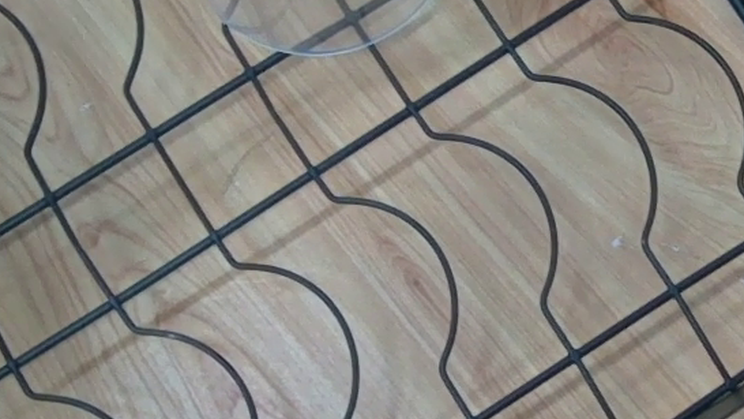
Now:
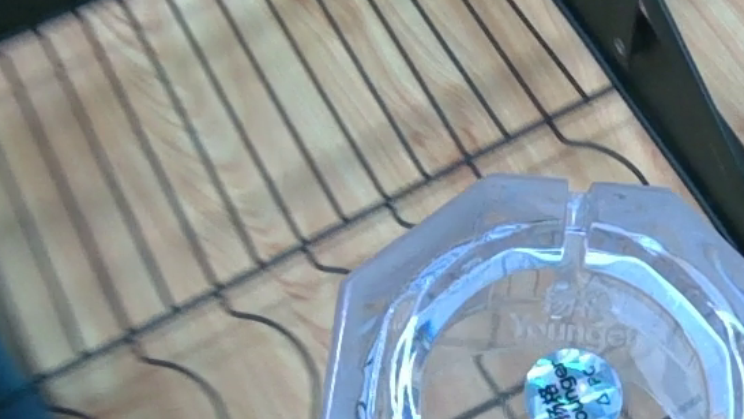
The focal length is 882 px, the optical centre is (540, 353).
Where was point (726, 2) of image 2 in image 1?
out of view
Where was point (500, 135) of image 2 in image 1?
out of view
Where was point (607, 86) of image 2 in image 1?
out of view
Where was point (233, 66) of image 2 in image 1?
out of view
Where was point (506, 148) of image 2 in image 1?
out of view
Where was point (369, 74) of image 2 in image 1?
out of view
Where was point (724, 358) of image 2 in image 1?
out of view
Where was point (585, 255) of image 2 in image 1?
out of view
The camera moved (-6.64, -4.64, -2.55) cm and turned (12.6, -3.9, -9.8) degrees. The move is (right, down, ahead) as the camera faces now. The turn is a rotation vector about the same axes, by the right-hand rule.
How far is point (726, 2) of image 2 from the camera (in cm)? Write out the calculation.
Match in image 1: out of view, so can't triangulate
Estimated depth: about 39.0 cm
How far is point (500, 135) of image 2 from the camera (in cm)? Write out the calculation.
Match in image 1: out of view, so can't triangulate
Estimated depth: about 36.2 cm
